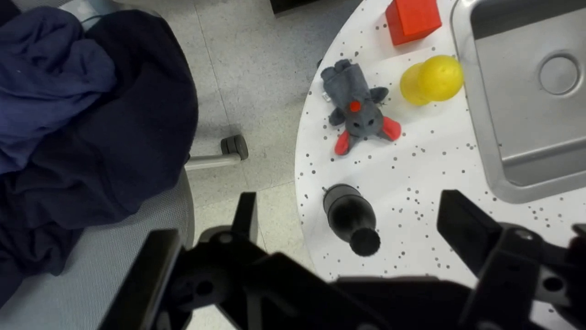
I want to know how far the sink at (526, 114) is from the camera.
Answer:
Around 33.9 cm.
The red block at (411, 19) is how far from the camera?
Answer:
Around 24.2 cm.
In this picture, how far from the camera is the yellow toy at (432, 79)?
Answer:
Around 23.0 cm.
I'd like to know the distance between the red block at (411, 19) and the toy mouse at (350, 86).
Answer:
Around 6.3 cm.
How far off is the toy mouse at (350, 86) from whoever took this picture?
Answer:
Around 25.6 cm.
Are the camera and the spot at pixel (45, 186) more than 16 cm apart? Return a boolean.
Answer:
True
